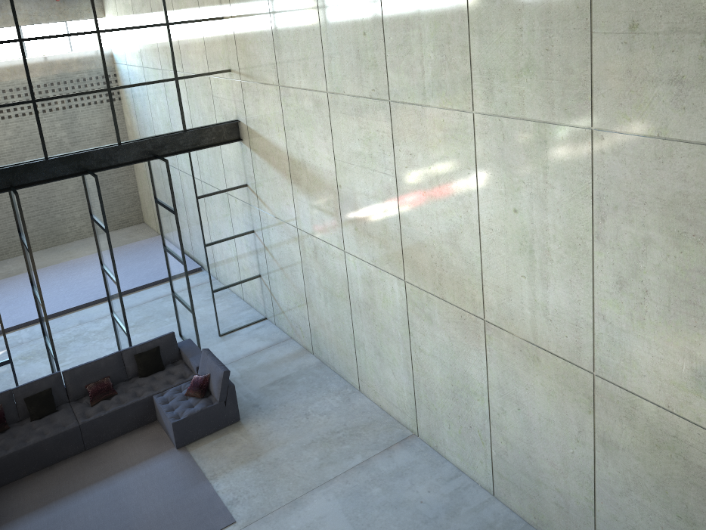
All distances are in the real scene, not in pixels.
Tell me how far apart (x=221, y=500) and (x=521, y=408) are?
388 centimetres

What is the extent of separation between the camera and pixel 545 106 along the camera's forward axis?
5.63 meters

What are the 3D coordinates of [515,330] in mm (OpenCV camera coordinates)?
(1666, 661, 6928)

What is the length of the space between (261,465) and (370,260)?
299 cm

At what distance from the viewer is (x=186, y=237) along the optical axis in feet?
52.4

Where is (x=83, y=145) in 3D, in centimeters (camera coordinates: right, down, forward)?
(-416, -184, 1016)

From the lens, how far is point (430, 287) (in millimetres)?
7982

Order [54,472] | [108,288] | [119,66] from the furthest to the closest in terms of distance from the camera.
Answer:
[108,288] → [119,66] → [54,472]

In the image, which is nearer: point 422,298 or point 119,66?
point 422,298

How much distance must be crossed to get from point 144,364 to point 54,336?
3637 millimetres

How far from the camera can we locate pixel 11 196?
10.3 metres

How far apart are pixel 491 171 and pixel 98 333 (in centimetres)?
935

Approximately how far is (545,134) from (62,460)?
25.8ft

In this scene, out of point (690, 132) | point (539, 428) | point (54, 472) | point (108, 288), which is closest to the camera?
point (690, 132)

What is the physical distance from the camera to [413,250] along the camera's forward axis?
8.04 meters

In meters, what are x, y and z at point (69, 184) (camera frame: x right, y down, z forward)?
(-7.54, -2.16, 17.70)

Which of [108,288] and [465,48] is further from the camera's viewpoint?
[108,288]

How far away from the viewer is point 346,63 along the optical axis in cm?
803

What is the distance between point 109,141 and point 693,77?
859cm

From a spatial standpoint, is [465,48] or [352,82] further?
[352,82]

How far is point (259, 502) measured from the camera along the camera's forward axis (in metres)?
8.55

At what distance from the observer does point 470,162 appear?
669 centimetres

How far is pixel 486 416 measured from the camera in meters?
7.83
